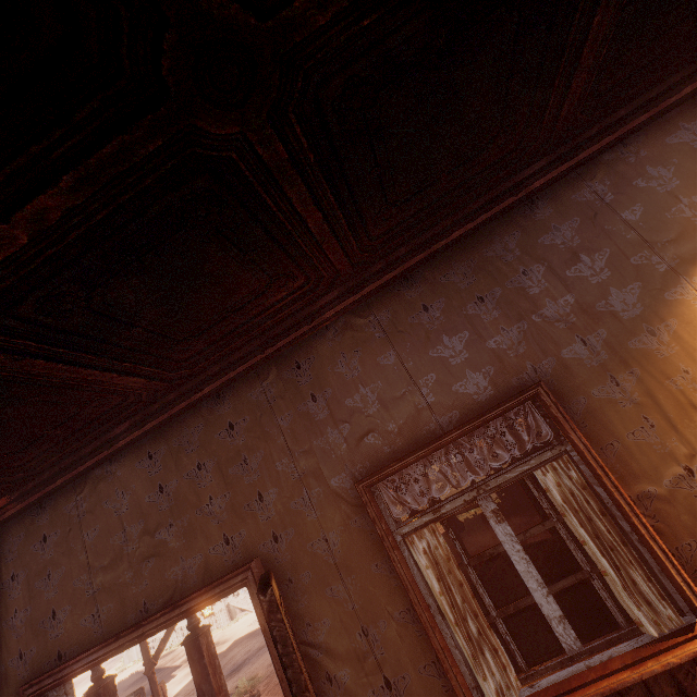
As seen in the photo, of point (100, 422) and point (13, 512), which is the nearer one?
point (100, 422)

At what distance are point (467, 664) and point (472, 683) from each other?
3.5 inches

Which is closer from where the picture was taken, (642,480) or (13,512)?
(642,480)

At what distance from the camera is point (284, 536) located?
2.80 m

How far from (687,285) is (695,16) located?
1.72 m

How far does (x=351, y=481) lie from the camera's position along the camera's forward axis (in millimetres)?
2756

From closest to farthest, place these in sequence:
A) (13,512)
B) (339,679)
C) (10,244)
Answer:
(10,244) < (339,679) < (13,512)

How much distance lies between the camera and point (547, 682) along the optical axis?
6.97 feet

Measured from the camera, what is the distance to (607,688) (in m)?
1.99

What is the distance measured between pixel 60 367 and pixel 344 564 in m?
2.41

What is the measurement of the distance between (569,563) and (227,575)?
2628 millimetres

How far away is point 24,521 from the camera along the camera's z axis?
11.5 feet

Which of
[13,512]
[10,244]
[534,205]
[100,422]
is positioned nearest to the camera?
[10,244]

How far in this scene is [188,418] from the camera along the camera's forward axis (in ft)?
10.8

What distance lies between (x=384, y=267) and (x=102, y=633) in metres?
4.00

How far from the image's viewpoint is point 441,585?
239cm

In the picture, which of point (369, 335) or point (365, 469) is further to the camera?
point (369, 335)

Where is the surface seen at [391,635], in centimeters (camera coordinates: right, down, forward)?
(30, 201, 244)

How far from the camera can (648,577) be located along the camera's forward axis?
211 centimetres

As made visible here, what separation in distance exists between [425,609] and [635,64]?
13.0 feet

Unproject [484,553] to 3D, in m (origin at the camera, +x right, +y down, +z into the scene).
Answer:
(0.94, 1.43, 2.43)

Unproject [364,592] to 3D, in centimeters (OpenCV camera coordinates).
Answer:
(12, 179, 255)

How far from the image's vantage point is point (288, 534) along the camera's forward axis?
279 cm
